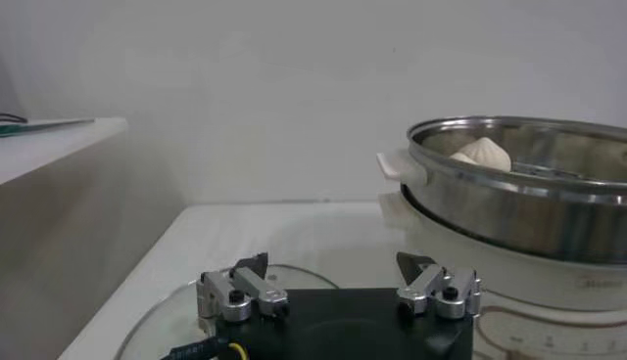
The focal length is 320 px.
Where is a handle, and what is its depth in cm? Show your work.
Pixel: (402, 169)
Endpoints: (378, 162), (425, 169)
Size in the image = sqrt((425 - 378)^2 + (169 - 162)^2) = 48 px
Actual size: about 5.7 cm
Depth = focal length * actual size / size in the image = 320 * 5.7 / 48 = 38.0 cm
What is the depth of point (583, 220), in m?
0.259
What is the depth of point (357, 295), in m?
0.170
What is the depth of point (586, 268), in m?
0.269
